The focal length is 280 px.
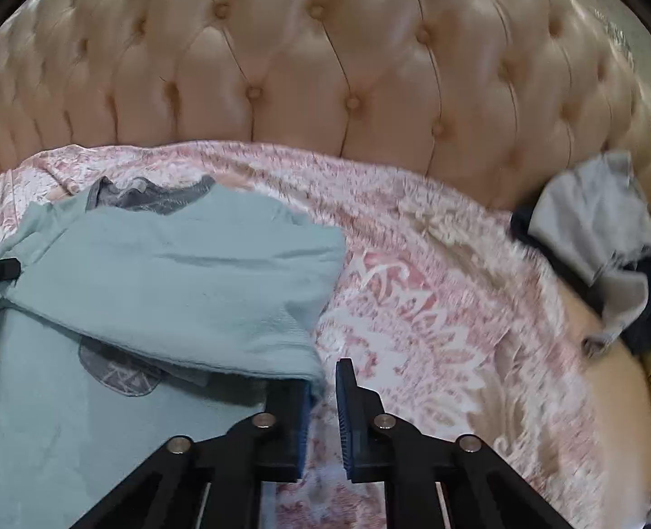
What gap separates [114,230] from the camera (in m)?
0.168

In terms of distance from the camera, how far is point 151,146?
383 millimetres

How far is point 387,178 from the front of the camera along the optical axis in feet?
1.111

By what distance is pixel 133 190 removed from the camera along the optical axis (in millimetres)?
201

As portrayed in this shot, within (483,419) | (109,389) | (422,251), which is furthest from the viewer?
(422,251)

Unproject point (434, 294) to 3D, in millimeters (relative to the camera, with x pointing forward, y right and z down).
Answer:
(209, 85, 22)

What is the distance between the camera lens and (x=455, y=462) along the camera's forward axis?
0.187 feet

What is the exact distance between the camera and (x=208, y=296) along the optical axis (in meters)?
0.144

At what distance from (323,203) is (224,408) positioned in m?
0.186

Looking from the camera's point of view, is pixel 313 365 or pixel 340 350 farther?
pixel 340 350

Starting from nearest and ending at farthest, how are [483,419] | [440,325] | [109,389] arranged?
1. [109,389]
2. [483,419]
3. [440,325]

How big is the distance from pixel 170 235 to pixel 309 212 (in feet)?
0.390

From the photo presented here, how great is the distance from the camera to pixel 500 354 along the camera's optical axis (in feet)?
0.607

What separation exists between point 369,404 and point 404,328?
0.334ft

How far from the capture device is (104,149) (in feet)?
1.099

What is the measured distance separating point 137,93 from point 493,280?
0.556 metres

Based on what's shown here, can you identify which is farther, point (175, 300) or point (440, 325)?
point (440, 325)

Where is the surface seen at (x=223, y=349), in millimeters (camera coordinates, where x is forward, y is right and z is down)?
(117, -46, 38)

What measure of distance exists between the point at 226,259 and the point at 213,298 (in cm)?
3.2

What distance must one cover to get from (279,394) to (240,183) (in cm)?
23.0

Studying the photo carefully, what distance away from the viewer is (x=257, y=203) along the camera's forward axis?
0.744 feet

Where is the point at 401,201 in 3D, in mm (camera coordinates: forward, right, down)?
(309, 86, -73)

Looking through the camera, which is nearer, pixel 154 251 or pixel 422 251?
pixel 154 251
